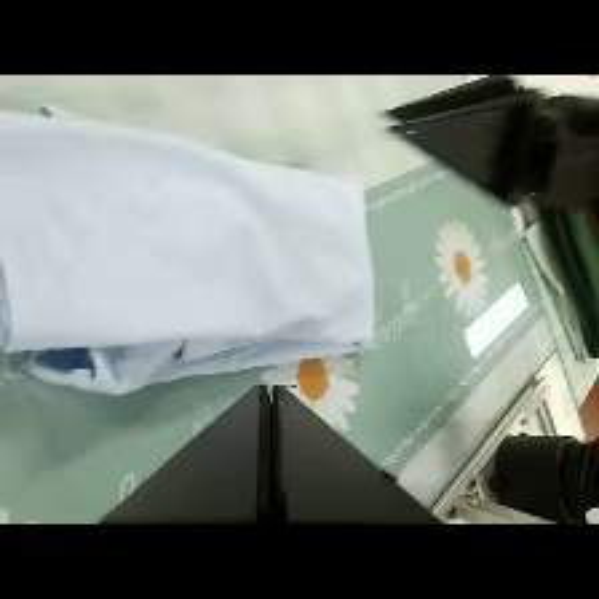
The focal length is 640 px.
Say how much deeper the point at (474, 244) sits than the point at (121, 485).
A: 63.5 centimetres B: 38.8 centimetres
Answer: B
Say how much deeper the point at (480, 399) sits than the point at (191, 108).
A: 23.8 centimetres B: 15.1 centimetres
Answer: A
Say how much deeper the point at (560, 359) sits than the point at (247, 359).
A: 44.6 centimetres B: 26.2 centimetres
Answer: A
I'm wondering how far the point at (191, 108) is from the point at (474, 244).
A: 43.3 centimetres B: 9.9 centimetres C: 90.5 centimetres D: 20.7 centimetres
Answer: A
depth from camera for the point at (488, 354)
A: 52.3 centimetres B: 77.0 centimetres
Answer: B
